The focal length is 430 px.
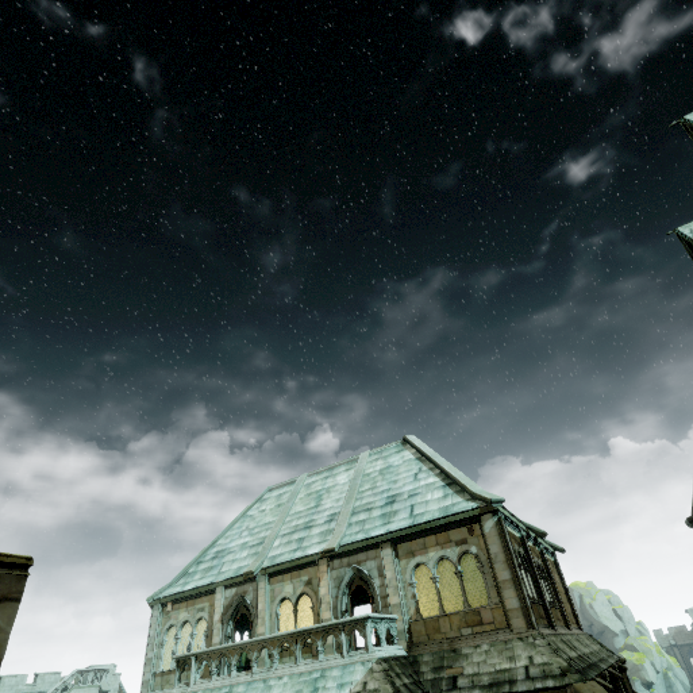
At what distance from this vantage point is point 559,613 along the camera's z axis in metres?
19.7

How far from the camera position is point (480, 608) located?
587 inches

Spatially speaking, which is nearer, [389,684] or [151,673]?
[389,684]

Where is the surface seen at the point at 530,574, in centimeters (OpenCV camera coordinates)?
(769, 952, 1760)

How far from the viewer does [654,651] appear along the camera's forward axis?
198 ft

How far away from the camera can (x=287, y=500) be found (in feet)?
81.5

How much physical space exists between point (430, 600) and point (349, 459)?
1136cm

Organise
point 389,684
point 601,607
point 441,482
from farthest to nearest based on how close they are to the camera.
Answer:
point 601,607, point 441,482, point 389,684

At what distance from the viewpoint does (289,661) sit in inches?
692

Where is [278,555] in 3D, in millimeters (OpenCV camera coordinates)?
(-3144, 9924, 20412)

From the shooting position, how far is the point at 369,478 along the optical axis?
74.0 feet

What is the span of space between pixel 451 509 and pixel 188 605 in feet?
47.3

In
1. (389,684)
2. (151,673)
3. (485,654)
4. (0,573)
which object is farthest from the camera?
(151,673)

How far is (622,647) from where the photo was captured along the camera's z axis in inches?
2452

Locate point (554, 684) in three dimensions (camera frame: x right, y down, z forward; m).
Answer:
(5.90, 9.55, 11.87)

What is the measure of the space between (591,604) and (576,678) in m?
71.6

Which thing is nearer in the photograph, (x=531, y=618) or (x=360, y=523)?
(x=531, y=618)

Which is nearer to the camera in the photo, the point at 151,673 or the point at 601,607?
the point at 151,673

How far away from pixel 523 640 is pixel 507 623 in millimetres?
795

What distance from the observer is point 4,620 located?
340 centimetres

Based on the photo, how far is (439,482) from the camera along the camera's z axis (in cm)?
1918

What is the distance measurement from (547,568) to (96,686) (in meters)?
44.0

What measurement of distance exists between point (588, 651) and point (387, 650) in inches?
375
